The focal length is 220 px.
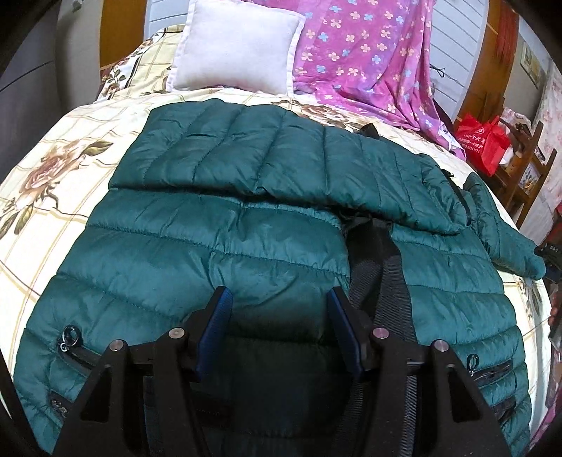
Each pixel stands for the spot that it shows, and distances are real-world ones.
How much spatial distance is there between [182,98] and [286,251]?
47.7 cm

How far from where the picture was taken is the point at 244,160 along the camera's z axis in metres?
0.162

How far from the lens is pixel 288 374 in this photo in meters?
0.086

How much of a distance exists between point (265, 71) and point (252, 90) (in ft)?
0.247

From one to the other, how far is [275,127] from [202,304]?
18.2 centimetres

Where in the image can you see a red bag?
(483,140)

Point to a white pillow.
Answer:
(235, 49)

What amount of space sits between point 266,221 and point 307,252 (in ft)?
0.119

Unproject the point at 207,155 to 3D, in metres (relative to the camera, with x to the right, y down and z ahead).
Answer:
(-0.061, -0.066, 0.162)

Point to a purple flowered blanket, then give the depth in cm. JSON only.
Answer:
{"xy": [368, 59], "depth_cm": 60.4}

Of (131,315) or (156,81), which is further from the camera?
(156,81)

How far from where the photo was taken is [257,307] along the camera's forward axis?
10.8 centimetres

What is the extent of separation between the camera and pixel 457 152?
66.3 centimetres

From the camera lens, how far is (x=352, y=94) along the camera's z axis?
0.708 metres

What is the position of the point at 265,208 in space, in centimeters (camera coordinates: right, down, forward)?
(-1.2, -2.1, 16.3)

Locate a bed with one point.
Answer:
(52, 169)

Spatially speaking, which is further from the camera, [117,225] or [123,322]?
[117,225]

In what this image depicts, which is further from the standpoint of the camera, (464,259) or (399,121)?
(399,121)

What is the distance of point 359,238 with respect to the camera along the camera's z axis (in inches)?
6.09

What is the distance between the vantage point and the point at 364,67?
2.079 ft

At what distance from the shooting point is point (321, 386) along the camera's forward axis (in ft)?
0.271
